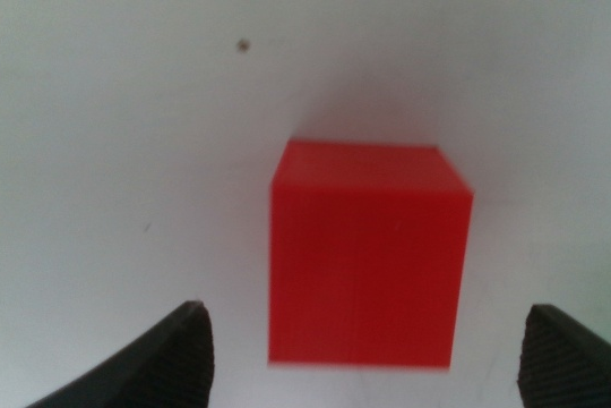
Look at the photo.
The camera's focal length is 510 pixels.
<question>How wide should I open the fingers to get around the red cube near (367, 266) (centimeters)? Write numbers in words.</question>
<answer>Five centimetres</answer>
